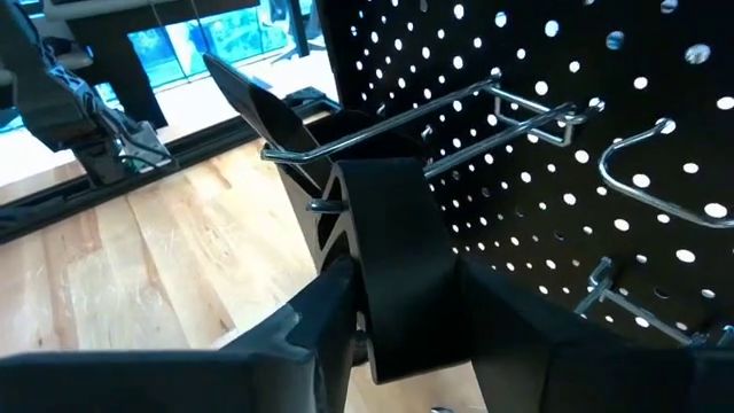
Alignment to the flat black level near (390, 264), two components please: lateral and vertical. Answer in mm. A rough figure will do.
left: 6, up: 8
